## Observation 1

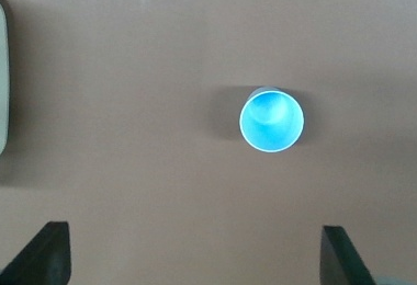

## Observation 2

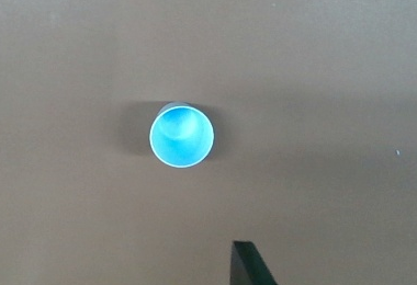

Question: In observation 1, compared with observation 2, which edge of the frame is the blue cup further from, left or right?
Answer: Left

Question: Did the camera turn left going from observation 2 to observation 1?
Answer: Yes

